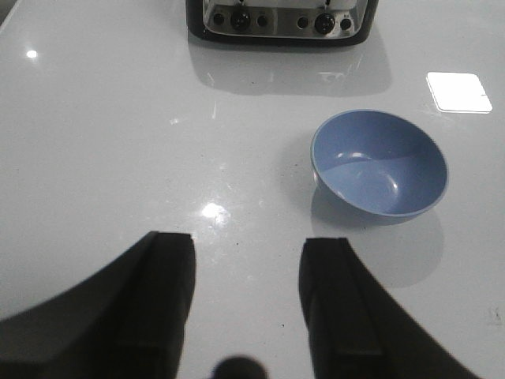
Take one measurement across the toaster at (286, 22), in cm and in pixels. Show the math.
True size: about 25.9 cm
Edges: (187, 22), (372, 22)
Apparent size = 372 - 187 = 185 px
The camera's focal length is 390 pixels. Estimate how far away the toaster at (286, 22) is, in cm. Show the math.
Distance = focal length * true size / apparent size = 390 * 25.9 / 185 = 54.6 cm
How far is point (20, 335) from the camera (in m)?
0.066
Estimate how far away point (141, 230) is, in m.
0.386
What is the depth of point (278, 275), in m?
0.366
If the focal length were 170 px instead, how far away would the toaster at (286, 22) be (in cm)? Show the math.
Distance = focal length * true size / apparent size = 170 * 25.9 / 185 = 23.8 cm
